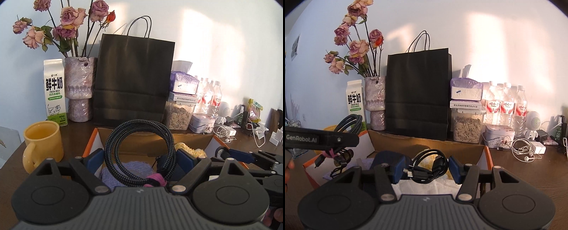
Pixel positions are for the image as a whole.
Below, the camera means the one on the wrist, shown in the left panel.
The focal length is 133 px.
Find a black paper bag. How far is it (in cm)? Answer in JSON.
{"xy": [132, 79], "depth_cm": 43.5}
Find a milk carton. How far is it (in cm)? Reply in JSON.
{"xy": [56, 92], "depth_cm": 36.2}
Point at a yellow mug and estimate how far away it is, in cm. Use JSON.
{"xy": [42, 145], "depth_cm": 21.2}
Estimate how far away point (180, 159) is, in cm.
12.8
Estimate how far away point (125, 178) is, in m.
0.120
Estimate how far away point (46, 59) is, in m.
0.445
